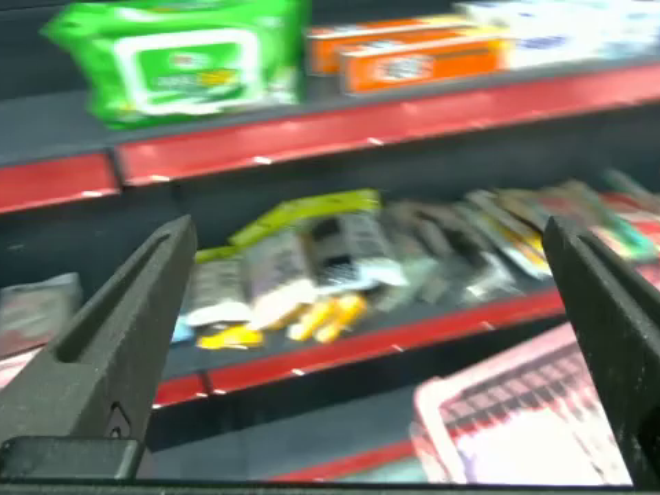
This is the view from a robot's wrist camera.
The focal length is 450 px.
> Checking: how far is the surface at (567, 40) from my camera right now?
51.4 centimetres.
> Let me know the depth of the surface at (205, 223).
87.2 centimetres.
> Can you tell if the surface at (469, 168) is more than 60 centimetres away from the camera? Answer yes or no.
Yes.
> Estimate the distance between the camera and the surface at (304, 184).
87.5 centimetres.
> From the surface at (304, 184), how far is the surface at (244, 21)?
48.5 centimetres.
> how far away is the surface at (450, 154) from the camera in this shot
91.4 centimetres.
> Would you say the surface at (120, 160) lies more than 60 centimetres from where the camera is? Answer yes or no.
No.
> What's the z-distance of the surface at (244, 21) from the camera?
39.7 centimetres.
